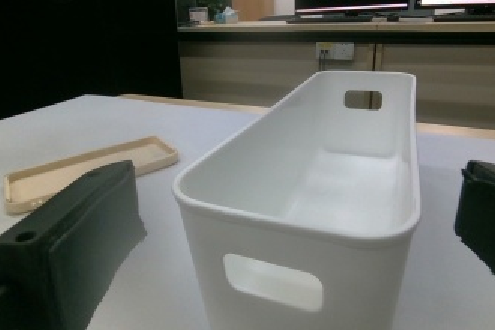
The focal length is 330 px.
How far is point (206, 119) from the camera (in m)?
0.514
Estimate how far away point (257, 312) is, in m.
0.140
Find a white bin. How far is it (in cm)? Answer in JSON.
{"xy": [299, 197], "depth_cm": 29.7}
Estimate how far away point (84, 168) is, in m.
0.373
